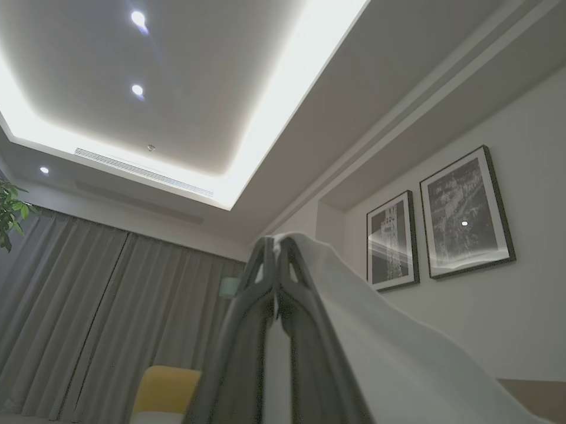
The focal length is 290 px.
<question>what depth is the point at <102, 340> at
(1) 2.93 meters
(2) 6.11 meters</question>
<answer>1</answer>
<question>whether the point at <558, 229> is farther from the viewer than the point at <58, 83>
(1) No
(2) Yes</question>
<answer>1</answer>
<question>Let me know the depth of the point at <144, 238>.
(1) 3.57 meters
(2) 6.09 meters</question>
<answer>1</answer>
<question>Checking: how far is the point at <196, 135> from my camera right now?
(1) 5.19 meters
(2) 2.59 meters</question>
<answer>2</answer>
